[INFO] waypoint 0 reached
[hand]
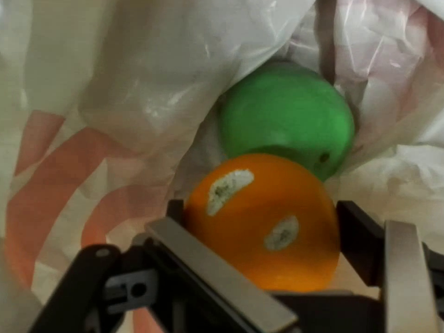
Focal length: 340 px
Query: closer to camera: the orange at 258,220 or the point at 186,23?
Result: the orange at 258,220
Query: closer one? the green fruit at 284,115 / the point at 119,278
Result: the point at 119,278
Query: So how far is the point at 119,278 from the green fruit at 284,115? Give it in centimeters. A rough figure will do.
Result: 12 cm
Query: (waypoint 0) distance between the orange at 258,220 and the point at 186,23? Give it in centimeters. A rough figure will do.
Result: 12 cm
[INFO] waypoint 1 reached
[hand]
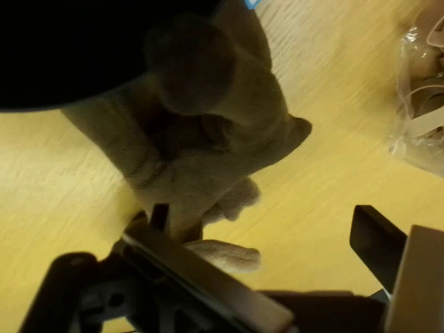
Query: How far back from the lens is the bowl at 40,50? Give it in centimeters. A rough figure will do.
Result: 14 cm
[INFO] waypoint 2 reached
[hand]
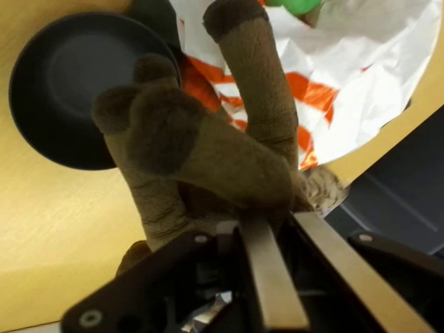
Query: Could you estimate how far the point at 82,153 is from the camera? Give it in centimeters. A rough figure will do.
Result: 38 cm
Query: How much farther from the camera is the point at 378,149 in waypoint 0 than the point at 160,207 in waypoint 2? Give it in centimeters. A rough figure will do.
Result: 8 cm
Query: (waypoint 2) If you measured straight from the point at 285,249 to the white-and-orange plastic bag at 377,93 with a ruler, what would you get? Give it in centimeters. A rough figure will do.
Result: 30 cm
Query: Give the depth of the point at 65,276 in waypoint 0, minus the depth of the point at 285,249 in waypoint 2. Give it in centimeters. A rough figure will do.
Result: -5 cm
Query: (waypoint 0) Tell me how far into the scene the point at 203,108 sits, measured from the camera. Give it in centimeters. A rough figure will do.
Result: 21 cm
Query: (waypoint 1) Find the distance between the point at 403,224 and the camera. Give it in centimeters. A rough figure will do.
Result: 39 cm
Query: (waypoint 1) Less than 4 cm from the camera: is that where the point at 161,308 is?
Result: no
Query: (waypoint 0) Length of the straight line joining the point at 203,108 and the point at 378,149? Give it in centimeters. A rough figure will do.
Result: 12 cm
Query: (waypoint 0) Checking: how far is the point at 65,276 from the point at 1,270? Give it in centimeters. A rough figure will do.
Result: 3 cm
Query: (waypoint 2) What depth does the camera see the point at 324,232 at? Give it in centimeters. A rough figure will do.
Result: 12 cm
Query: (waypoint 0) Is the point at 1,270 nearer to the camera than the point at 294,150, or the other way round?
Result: the point at 1,270
